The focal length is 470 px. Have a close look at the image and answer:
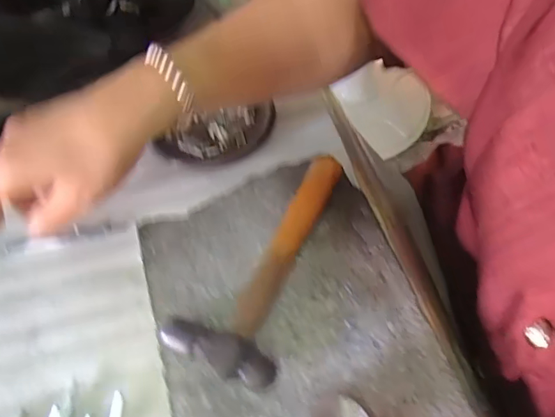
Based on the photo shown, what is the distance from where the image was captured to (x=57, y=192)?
0.29 metres

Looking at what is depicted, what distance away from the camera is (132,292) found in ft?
1.13

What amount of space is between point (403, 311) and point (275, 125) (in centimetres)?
20.4

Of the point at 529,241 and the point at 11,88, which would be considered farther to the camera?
the point at 11,88

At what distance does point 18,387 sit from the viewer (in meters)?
0.31

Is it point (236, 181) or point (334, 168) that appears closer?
point (334, 168)

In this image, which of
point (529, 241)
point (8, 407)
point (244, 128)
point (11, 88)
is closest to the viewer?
point (529, 241)

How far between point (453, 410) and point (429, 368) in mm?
23

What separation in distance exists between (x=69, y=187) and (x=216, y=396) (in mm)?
152

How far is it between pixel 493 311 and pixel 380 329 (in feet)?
0.21

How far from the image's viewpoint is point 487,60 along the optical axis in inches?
12.27

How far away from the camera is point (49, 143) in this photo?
26.9 cm

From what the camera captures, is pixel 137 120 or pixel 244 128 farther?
pixel 244 128

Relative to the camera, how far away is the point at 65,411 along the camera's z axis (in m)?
0.30

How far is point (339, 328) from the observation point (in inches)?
10.47

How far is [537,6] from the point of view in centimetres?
22.9

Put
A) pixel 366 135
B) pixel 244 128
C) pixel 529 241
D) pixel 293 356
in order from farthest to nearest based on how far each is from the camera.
pixel 366 135
pixel 244 128
pixel 293 356
pixel 529 241

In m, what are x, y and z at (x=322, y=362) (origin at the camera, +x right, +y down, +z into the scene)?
(0.025, 0.085, 0.260)

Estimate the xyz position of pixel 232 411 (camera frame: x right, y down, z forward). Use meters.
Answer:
(-0.024, 0.106, 0.246)

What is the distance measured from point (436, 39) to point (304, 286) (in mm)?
179

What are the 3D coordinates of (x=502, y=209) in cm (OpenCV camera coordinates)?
(11.2, 0.0, 23.4)

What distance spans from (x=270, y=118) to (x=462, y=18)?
17.5 cm

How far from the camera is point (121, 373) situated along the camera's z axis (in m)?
0.31
